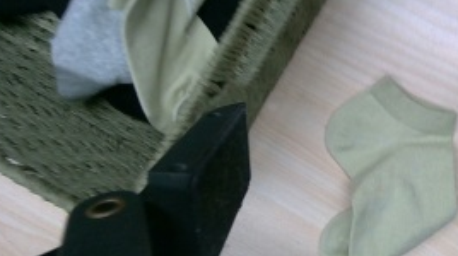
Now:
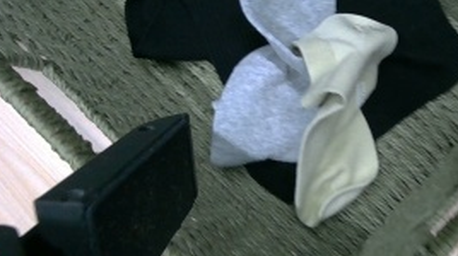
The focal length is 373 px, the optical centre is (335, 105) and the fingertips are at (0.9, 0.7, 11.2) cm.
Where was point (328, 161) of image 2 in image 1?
[178, 71]
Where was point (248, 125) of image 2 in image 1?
[86, 51]
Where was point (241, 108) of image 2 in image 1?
[75, 36]
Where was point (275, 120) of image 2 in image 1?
[112, 41]
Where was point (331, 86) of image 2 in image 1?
out of view
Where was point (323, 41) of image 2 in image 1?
out of view
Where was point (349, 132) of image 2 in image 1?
[193, 41]
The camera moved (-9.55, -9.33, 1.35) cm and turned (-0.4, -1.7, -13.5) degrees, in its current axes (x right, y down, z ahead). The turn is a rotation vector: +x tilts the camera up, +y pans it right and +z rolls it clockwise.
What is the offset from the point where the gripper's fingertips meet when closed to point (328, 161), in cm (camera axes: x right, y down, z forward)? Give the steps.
Match in image 1: (178, 71)
Lens distortion: small
Corrected for the turn = (178, 71) rotated by (0.4, 1.7, 13.5) degrees = (203, 35)
Shift in y = 35 − 161 = -126 px
Pixels from centre = 35 − 105 = -70 px
Depth = (focal length × move down − pixels from centre × move ahead) ÷ shift = (373 × (-9.33) − (-70) × 1.35) ÷ (-126) = (-3480.09 − (-94.5)) ÷ (-126) = -3385.59 ÷ (-126) = 26.9 cm
Right of the camera = (x − centre x) × depth ÷ focal length = (328 − 335) × 26.9 ÷ 373 = -0.5 cm
Down from the camera = (y − centre y) × depth ÷ focal length = (161 − 105) × 26.9 ÷ 373 = 4.0 cm
Offset = (right, down, depth) − fingertips = (-0.5, 4.0, 26.9) − (0.9, 0.7, 11.2) = (-1.4, 3.3, 15.7) cm
Would the fingertips close on that exact spot? no
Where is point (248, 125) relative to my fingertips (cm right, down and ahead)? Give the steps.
Match in image 1: (86, 51)
Lens distortion: small
Corrected for the turn = (86, 51) rotated by (0.4, 1.7, 13.5) degrees = (121, -5)
Shift in y = -5 − 125 = -130 px
Pixels from centre = -5 − 105 = -110 px
Depth = (focal length × move down − pixels from centre × move ahead) ÷ shift = (373 × (-9.33) − (-110) × 1.35) ÷ (-130) = (-3480.09 − (-148.5)) ÷ (-130) = -3331.59 ÷ (-130) = 25.6 cm
Right of the camera = (x − centre x) × depth ÷ focal length = (248 − 335) × 25.6 ÷ 373 = -6.0 cm
Down from the camera = (y − centre y) × depth ÷ focal length = (125 − 105) × 25.6 ÷ 373 = 1.4 cm
Offset = (right, down, depth) − fingertips = (-6.0, 1.4, 25.6) − (0.9, 0.7, 11.2) = (-6.9, 0.7, 14.4) cm
Would the fingertips close on that exact spot? no
